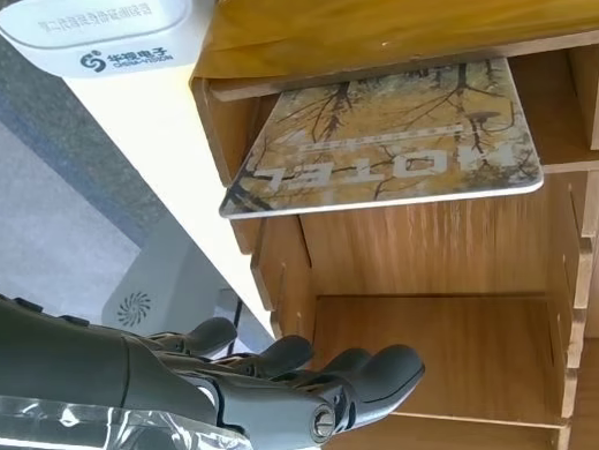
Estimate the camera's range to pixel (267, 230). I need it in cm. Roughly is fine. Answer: around 17 centimetres
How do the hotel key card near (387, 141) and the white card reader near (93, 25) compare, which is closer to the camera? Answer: the hotel key card
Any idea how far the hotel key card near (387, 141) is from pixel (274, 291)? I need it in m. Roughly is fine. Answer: around 0.09 metres
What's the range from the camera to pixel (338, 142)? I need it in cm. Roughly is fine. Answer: around 10 centimetres
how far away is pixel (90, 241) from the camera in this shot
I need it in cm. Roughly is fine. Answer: around 206 centimetres
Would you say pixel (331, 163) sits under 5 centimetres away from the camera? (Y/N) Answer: N
